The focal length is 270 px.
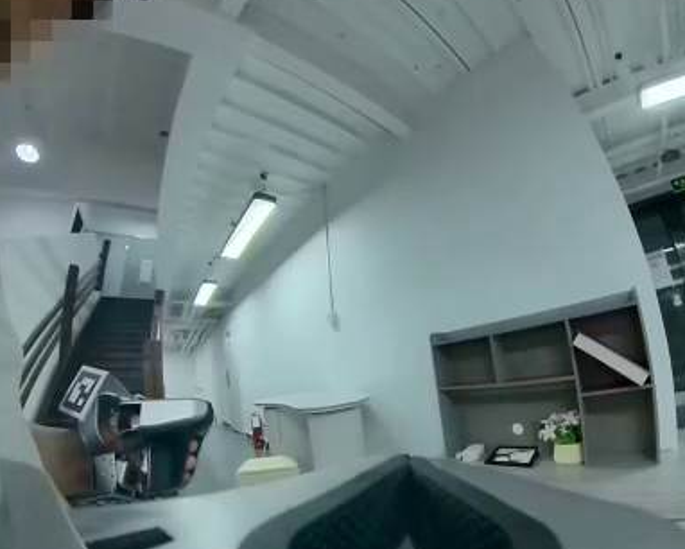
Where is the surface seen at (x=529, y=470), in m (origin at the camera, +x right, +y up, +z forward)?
(0.634, -0.697, 0.644)

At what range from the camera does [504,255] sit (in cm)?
106.8

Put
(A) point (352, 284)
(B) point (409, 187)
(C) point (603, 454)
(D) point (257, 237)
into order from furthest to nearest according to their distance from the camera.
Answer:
1. (D) point (257, 237)
2. (A) point (352, 284)
3. (B) point (409, 187)
4. (C) point (603, 454)

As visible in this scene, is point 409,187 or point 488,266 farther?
point 409,187

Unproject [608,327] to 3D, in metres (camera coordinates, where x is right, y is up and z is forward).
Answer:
(0.937, -0.162, 0.652)

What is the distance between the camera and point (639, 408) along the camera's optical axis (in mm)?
475

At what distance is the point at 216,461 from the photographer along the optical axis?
2728mm

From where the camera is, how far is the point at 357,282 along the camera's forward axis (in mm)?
1942

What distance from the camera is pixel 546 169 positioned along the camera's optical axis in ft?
3.13

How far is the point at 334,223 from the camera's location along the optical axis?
91.19 inches

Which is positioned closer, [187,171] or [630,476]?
[630,476]

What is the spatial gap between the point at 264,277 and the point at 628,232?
3.54 m

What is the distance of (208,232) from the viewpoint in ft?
10.27

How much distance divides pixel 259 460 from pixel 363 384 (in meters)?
0.81

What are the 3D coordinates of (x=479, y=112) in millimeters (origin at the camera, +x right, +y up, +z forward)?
(703, 937, 1287)

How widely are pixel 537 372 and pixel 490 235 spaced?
2.170ft

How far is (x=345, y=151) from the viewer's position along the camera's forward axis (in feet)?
7.12

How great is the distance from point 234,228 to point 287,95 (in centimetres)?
124.4

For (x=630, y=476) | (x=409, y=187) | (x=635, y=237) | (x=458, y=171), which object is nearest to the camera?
(x=630, y=476)

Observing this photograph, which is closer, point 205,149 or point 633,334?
point 633,334

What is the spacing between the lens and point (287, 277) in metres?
2.94

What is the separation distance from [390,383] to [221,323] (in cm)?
475.1

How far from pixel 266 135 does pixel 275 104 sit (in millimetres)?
280
